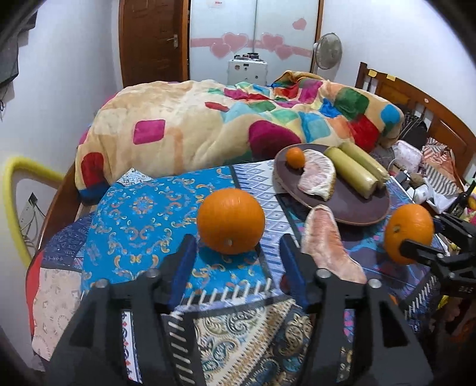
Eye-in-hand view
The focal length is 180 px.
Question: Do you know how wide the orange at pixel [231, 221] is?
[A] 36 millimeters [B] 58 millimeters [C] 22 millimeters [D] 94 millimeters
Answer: B

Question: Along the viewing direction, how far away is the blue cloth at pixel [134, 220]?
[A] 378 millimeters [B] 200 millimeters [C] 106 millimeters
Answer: B

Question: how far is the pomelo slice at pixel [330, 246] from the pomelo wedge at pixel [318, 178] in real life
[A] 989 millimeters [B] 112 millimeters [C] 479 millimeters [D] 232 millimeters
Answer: B

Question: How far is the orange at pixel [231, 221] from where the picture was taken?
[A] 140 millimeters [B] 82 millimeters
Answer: A

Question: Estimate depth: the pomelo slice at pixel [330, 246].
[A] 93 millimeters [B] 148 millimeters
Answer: B

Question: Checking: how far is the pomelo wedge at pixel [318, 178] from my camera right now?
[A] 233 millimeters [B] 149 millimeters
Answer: A

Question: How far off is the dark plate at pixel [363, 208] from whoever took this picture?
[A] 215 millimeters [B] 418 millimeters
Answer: A

